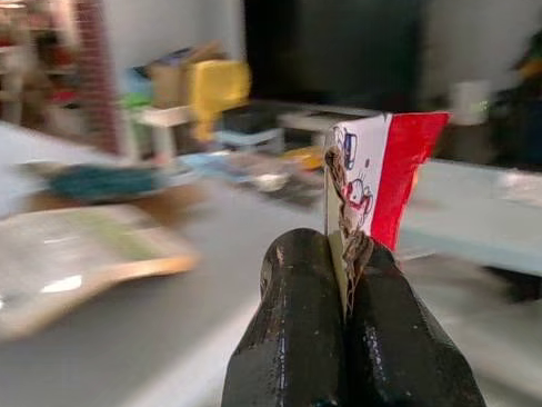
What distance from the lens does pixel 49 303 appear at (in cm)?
29.2

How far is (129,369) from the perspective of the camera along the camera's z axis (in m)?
0.293

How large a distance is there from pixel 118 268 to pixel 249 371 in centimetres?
28.9

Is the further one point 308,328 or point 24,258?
point 24,258

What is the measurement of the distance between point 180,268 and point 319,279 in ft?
1.074

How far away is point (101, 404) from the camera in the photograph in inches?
10.57

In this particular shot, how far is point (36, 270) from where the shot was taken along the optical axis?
32.1cm

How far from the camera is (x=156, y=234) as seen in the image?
397 millimetres

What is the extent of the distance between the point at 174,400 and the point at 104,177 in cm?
26.4

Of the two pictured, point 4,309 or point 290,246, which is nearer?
point 290,246

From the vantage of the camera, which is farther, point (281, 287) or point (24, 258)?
point (24, 258)

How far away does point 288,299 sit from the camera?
0.221 feet

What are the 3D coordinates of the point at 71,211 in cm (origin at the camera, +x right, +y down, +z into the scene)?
(-17.1, 0.8, 39.7)

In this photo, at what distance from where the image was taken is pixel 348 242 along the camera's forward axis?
0.078 meters

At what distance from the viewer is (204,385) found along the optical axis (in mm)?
324

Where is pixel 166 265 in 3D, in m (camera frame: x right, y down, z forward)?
(-0.084, 0.050, 0.367)

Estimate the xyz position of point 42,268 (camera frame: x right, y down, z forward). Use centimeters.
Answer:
(-15.9, 4.6, 32.2)

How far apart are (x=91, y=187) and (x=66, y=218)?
0.330 feet

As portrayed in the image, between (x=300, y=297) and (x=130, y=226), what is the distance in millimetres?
353

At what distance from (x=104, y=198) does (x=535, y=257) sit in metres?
0.830

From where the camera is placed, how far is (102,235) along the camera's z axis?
36.8 centimetres
